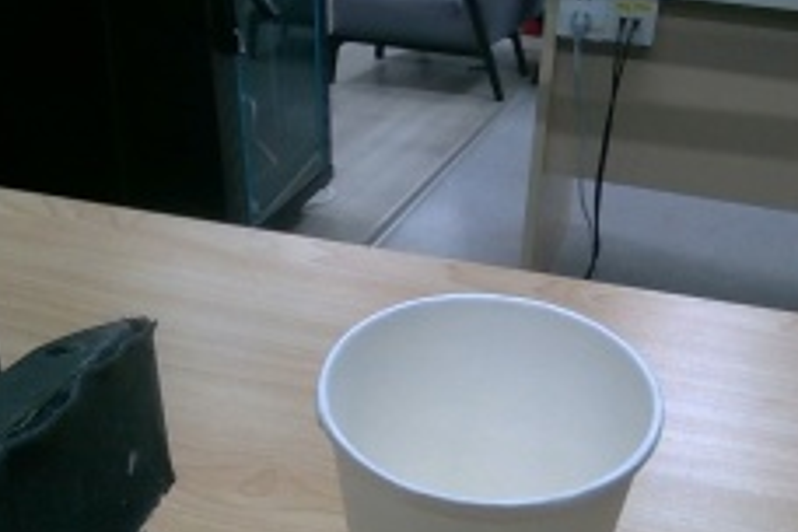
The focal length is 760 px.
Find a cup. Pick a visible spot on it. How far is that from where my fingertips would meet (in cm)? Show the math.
Where the fingertips would meet: at (533, 345), depth ≈ 11.2 cm
Cup: at (488, 400), depth ≈ 20.6 cm
Ahead = object depth − fingertip depth = 20.6 − 11.2 = 9.4 cm
Right of the fingertips ≈ -0.5 cm
Down from the fingertips ≈ 2.1 cm
Total distance = √(ahead² + right² + down²) = √(9.4² + (-0.5)² + 2.1²) = 9.6 cm
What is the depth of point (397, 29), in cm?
321.8
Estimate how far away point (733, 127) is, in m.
1.386
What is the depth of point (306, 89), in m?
1.942
